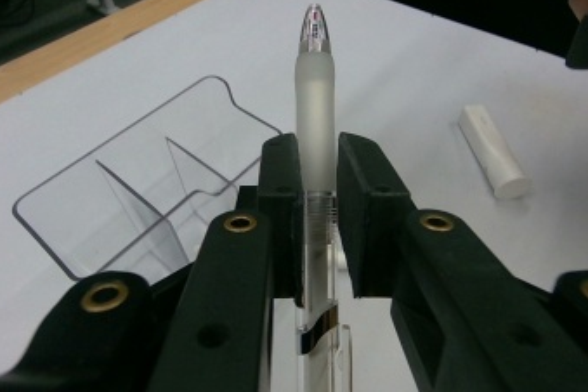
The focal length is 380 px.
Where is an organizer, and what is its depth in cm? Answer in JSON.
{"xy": [118, 214], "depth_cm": 21.7}
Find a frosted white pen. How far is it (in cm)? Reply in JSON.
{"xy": [314, 314], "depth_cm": 9.1}
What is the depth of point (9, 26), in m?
1.71
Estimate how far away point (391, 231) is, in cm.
7.8
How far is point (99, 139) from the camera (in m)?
0.34
